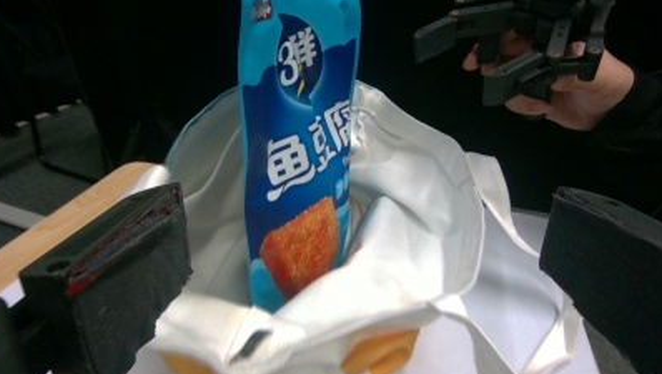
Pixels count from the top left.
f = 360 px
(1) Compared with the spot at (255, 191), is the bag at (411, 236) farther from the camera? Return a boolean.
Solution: True
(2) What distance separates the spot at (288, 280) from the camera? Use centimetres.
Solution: Depth: 27.4 centimetres.
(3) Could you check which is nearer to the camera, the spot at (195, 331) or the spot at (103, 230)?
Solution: I'd say the spot at (103, 230).
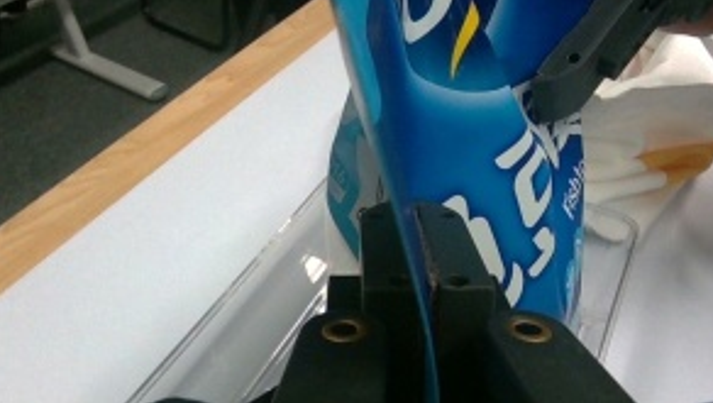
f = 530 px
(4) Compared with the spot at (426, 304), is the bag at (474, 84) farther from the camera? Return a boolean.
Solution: True
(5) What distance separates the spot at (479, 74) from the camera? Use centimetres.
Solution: Depth: 11.4 centimetres.
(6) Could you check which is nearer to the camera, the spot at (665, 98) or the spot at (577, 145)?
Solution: I'd say the spot at (577, 145).
